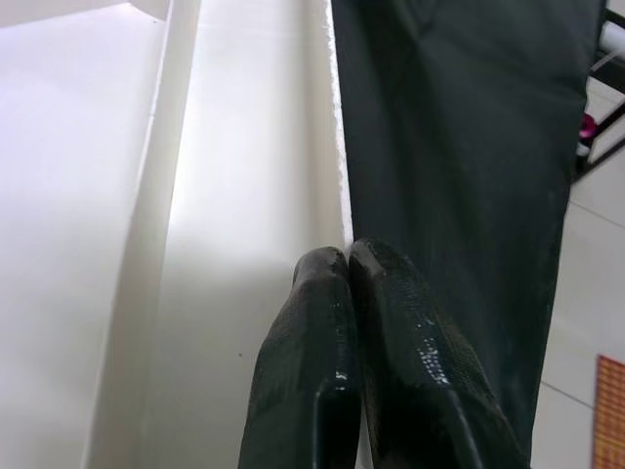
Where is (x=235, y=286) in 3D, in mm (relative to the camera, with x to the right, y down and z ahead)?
(-27, 17, 130)

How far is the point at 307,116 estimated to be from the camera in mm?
169

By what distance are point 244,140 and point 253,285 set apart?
2.50 inches

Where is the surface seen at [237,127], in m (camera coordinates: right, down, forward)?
(-0.033, -0.044, 0.165)

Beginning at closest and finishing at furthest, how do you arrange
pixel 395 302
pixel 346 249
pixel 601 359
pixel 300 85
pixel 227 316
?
pixel 395 302 → pixel 346 249 → pixel 227 316 → pixel 300 85 → pixel 601 359

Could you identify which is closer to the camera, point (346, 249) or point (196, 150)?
point (346, 249)

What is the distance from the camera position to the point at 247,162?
155 millimetres

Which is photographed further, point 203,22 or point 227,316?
point 203,22

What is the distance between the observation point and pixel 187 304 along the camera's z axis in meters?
0.126

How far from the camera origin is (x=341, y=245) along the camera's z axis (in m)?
0.099

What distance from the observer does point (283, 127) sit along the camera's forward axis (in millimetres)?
165

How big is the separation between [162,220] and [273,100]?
2.86 inches

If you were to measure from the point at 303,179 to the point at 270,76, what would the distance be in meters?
0.061

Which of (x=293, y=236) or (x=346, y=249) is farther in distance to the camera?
(x=293, y=236)

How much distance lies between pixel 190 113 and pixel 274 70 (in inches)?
1.71

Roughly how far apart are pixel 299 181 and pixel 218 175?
3.1 cm

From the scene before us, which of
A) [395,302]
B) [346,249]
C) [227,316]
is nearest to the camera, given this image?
[395,302]

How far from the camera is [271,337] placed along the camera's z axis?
0.067 metres

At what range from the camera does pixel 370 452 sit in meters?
0.067

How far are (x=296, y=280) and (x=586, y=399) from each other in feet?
3.304

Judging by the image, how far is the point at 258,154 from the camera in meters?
0.157

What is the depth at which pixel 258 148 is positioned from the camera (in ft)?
0.522

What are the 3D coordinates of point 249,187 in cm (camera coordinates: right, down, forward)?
(-2.5, -1.8, 14.9)
